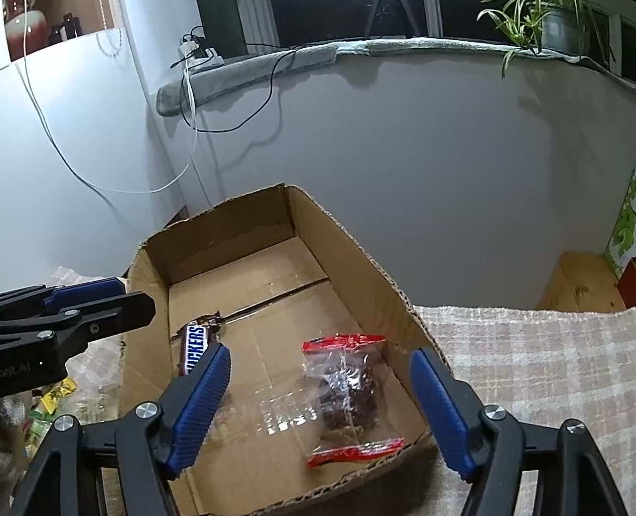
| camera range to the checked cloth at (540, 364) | 17.2cm |
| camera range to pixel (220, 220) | 29.9cm |
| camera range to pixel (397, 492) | 13.4cm |
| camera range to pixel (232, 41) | 99.0cm |
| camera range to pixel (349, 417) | 15.1cm |
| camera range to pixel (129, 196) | 58.9cm |
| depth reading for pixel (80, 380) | 22.2cm |
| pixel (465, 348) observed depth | 19.9cm |
